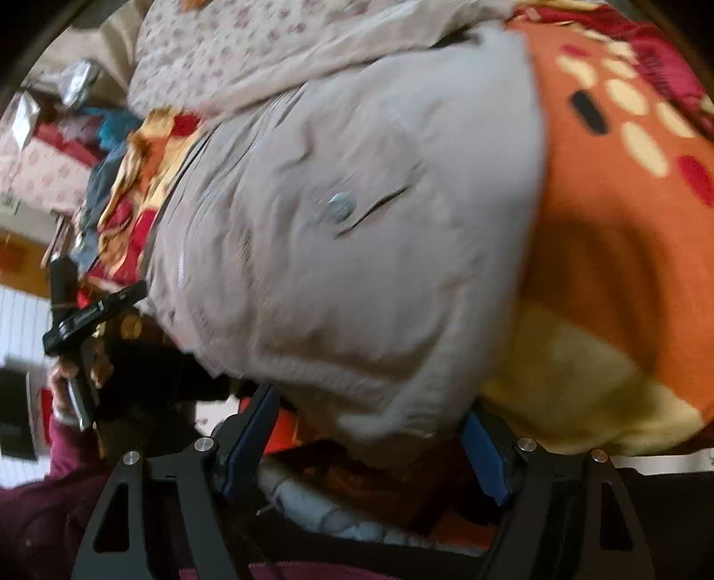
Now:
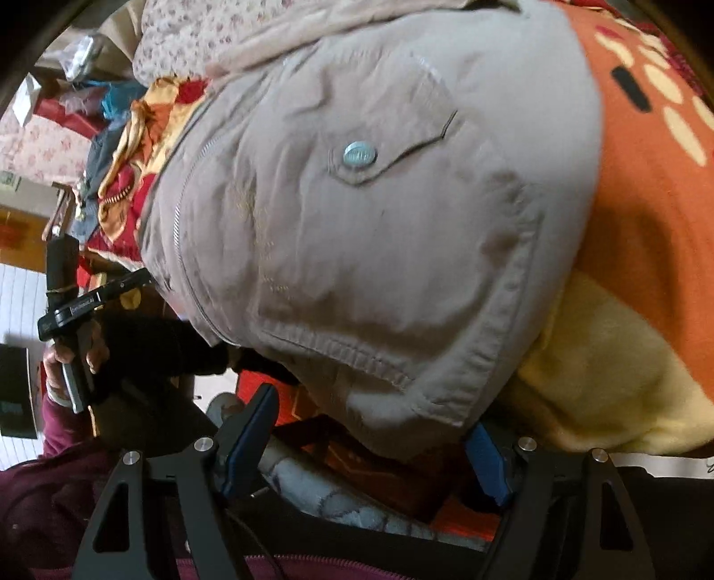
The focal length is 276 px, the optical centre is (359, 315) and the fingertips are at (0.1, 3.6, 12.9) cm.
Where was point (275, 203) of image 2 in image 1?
[269, 253]
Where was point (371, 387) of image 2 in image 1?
[356, 408]
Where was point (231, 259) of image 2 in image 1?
[232, 301]
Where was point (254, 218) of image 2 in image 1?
[250, 265]
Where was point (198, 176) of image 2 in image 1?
[199, 224]
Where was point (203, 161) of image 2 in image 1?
[203, 208]
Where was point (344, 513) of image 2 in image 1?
[344, 529]
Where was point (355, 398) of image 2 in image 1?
[344, 418]
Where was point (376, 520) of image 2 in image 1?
[375, 533]
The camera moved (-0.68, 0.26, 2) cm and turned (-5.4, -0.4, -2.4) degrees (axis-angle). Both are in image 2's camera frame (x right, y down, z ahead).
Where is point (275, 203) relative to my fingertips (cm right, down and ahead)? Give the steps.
Match in image 1: (269, 253)
Lens distortion: too large to triangulate
Depth by eye ≈ 11.3 cm
Right of the camera ≈ -3.8 cm
Down from the camera ≈ -5.0 cm
Offset = (right, down, depth) - fingertips = (-3.8, -5.0, 11.3) - (0.1, 3.6, 12.9) = (-3.9, -8.6, -1.6) cm
Between the fingers? no
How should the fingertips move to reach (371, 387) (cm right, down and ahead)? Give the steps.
Match in image 1: (356, 408)
Lens distortion: small
Corrected for the turn = (356, 408) rotated by (5.4, 0.4, 2.4) degrees = (355, 380)
Parallax in x = 355 - 371 = -16 px
Pixels from centre = 355 - 359 = -4 px
Depth = (focal length · move right - pixels from centre · move ahead) / parallax = (276 · (-0.68) - (-4) · 2) / (-16) = (-187.68 - (-8)) / (-16) = -179.68 / (-16) = 11.2 cm
Right of the camera = (x - centre x) · depth / focal length = (371 - 359) · 11.2 / 276 = 0.5 cm
Down from the camera = (y - centre y) · depth / focal length = (387 - 315) · 11.2 / 276 = 2.9 cm
Offset = (right, down, depth) - fingertips = (0.5, 2.9, 11.2) - (0.1, 3.6, 12.9) = (0.4, -0.7, -1.7) cm
Between the fingers? maybe
